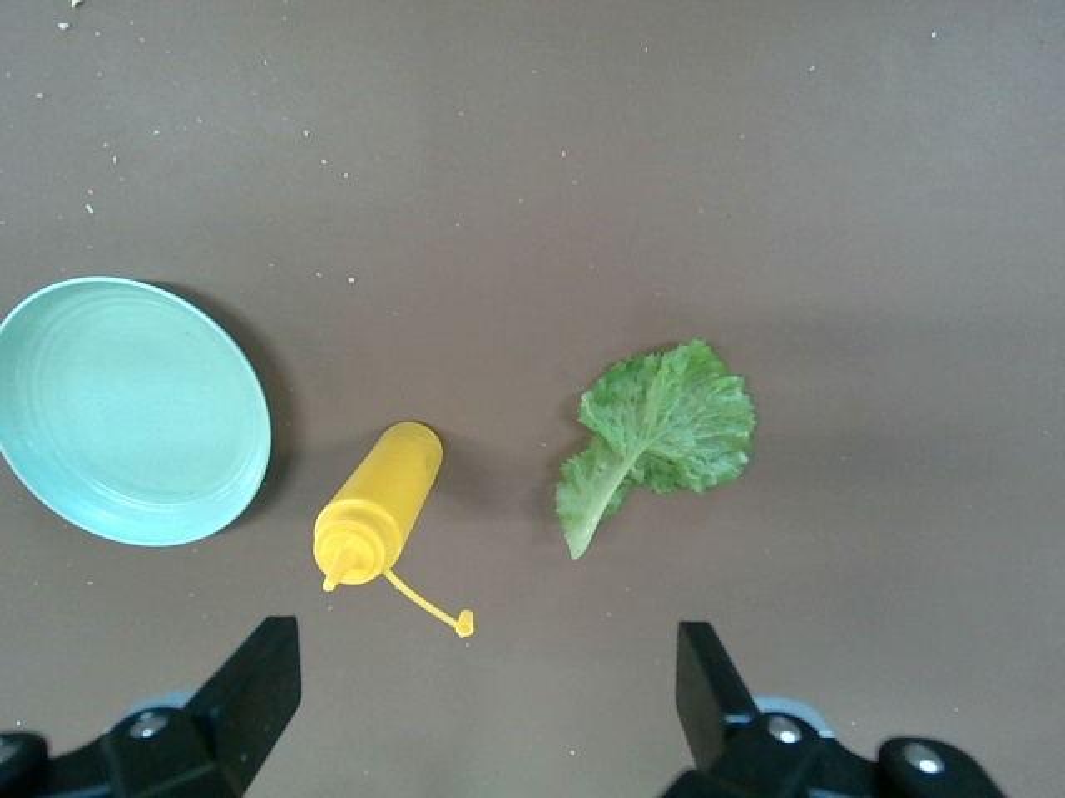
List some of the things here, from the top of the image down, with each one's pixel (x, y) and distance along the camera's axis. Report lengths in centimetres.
1. turquoise plate: [125, 408], 46.5 cm
2. green lettuce leaf: [676, 419], 44.6 cm
3. yellow squeeze bottle: [365, 529], 32.7 cm

